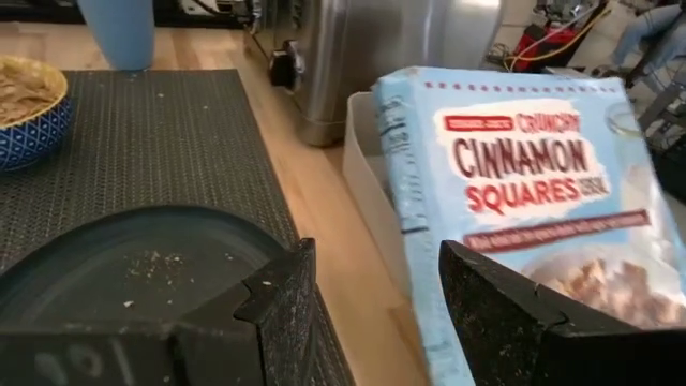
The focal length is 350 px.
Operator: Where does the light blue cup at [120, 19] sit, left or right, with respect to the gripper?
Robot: Left.
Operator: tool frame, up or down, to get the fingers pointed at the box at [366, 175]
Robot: Down.
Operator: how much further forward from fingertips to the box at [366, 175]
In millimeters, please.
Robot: Approx. 205 millimeters.
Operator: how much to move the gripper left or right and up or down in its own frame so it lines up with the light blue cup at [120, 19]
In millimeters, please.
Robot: 272 millimeters to the left; 106 millimeters up.
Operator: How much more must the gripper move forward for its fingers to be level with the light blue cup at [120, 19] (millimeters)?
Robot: Approx. 341 millimeters.
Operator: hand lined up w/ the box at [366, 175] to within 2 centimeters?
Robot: No.
